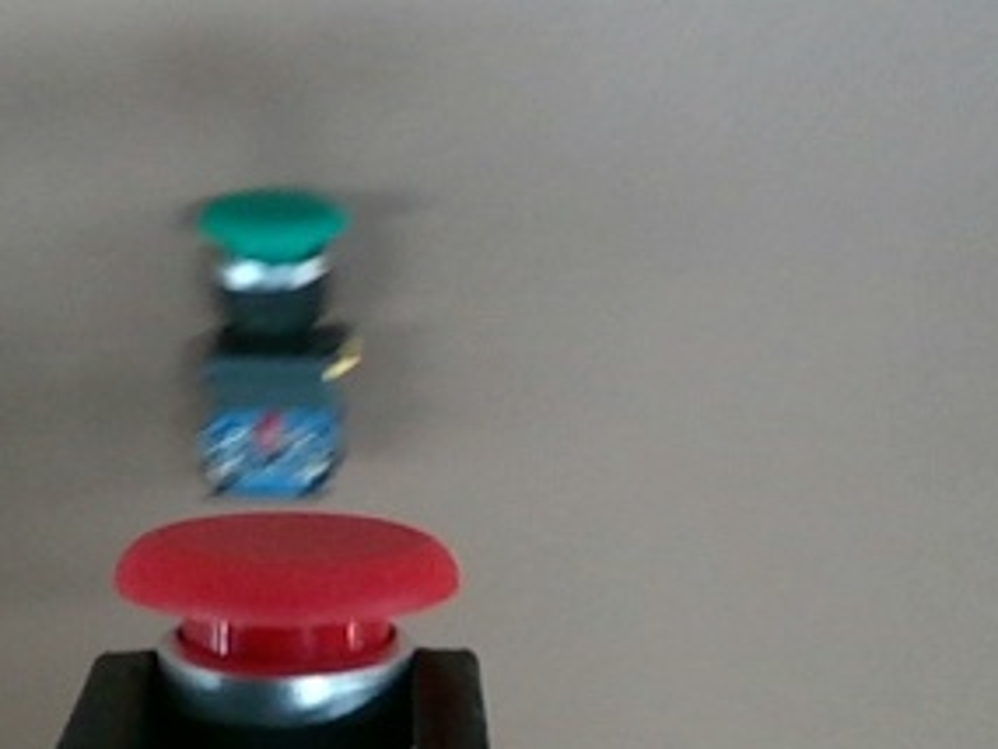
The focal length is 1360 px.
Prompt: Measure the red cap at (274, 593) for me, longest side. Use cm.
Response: It's about 3.7 cm long.

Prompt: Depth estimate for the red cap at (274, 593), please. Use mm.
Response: It's 145 mm away.

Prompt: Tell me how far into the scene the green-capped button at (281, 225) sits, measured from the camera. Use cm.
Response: Roughly 34.9 cm from the viewpoint.

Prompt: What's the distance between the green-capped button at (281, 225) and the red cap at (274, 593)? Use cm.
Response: Best guess: 20.9 cm.

